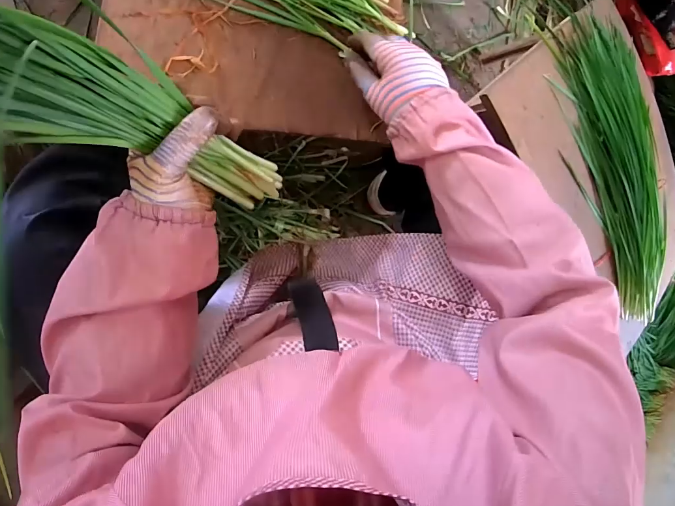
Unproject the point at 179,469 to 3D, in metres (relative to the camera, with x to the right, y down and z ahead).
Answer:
(-0.082, 0.124, 0.189)

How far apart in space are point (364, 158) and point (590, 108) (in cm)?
47.3

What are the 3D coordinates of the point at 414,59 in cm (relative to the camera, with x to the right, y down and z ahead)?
(8.0, -17.6, 33.8)

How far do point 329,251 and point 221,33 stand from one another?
0.34m

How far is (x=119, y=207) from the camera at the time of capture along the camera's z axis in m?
0.27

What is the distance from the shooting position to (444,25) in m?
0.85

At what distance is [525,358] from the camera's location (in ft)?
0.84

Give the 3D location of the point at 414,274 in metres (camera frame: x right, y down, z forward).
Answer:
(0.090, 0.025, 0.456)

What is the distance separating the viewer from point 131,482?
0.16 metres

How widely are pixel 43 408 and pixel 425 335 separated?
0.37m

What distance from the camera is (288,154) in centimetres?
76.2

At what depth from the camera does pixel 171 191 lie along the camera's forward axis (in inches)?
10.44

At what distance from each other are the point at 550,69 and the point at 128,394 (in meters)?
0.62

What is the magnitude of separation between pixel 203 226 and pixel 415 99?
21.6 centimetres

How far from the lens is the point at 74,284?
259mm

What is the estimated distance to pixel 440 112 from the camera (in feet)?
1.07

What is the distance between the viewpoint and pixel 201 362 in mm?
362

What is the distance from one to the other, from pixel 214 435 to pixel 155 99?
0.23 meters
